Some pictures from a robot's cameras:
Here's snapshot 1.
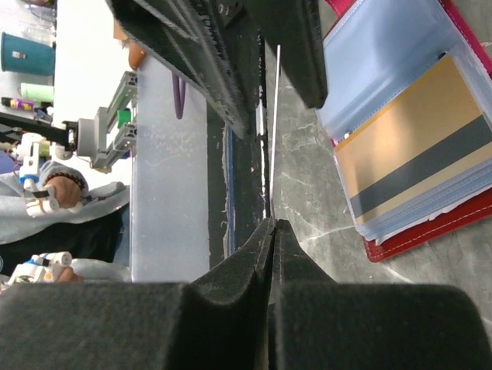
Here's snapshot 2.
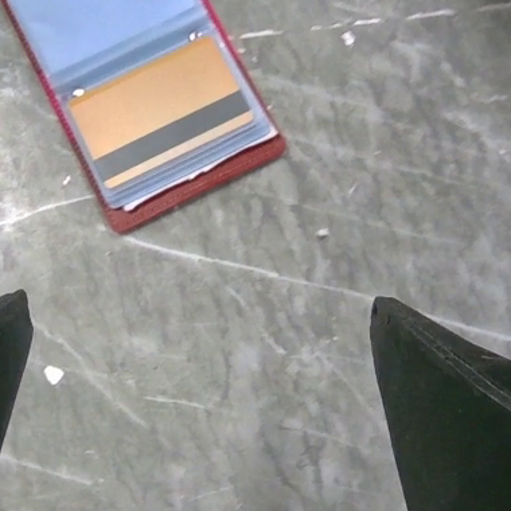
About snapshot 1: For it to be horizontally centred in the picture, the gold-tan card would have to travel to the left.
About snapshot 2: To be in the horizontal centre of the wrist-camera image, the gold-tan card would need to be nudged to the right.
